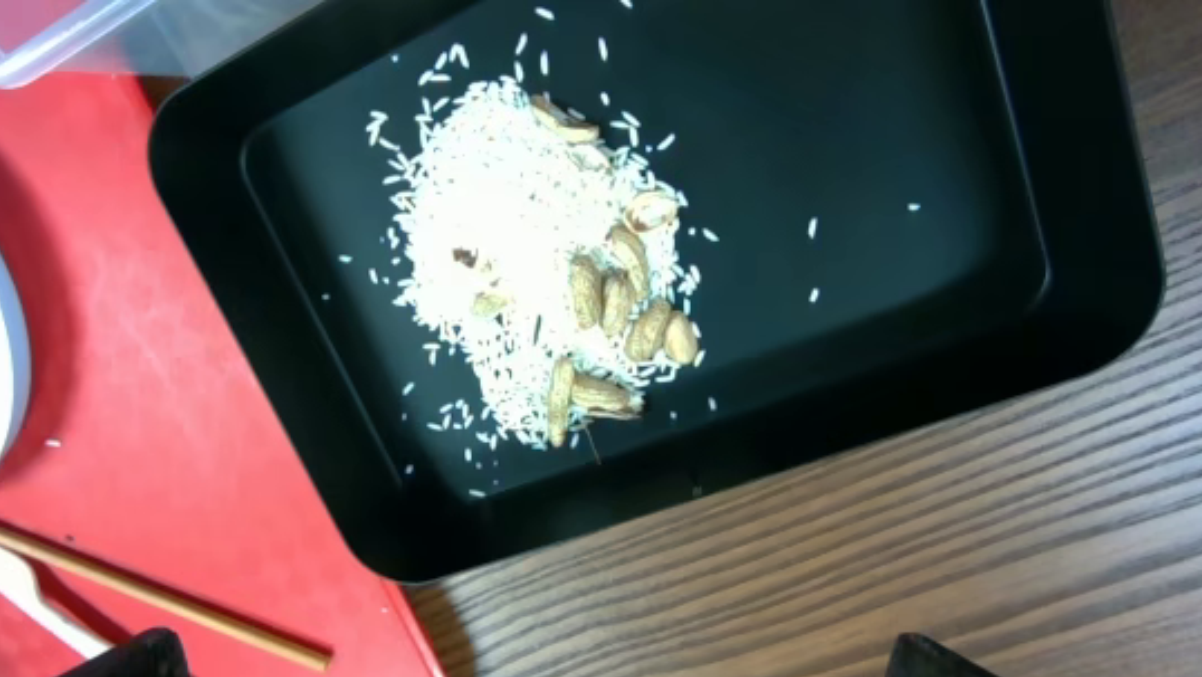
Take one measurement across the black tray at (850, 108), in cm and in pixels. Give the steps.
Real span ≈ 27.2 cm
Edges: (237, 334), (1118, 67)
Span in the image = √((1118 − 237)² + (334 − 67)²) = 921 px
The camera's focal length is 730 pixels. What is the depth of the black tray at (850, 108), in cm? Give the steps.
Distance from the camera = focal length × real span ÷ span in the image = 730 × 27.2 ÷ 921 = 21.6 cm
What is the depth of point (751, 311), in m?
0.26
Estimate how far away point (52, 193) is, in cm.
28.8
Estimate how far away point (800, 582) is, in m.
0.29
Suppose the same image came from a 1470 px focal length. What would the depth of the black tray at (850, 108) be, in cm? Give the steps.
Distance from the camera = focal length × real span ÷ span in the image = 1470 × 27.2 ÷ 921 = 43.4 cm
